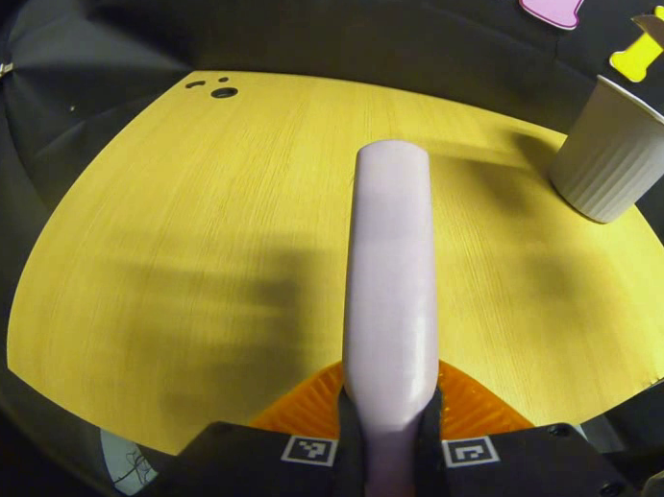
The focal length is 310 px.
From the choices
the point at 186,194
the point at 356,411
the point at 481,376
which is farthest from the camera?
the point at 186,194

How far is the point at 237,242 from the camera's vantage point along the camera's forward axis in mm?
316

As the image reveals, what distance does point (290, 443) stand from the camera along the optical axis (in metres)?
0.073

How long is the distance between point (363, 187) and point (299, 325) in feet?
0.583

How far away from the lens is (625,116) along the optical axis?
0.253 meters

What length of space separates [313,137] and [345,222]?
188 millimetres

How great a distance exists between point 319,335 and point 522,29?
68.3 centimetres

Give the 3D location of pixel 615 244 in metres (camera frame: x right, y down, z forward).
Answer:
(0.503, 0.005, 0.378)

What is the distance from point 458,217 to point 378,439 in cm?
34.1

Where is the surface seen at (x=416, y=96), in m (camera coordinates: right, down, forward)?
(0.178, -0.386, 0.588)

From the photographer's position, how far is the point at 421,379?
4.04 inches

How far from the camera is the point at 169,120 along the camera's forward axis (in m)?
0.442

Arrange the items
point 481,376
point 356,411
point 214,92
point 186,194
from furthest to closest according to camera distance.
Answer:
point 214,92 → point 186,194 → point 481,376 → point 356,411

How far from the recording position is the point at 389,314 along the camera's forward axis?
11.3 cm

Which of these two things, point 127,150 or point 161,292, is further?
point 127,150

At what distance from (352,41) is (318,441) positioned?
0.666 metres

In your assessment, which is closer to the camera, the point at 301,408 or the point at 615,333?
the point at 301,408

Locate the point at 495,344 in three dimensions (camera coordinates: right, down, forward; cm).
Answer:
(16.1, 11.7, 26.8)

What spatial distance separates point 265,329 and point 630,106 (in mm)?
575

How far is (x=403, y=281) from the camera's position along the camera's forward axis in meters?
0.117

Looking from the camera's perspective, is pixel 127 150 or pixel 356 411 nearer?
pixel 356 411

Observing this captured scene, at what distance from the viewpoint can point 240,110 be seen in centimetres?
47.2

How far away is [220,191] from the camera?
0.356 metres
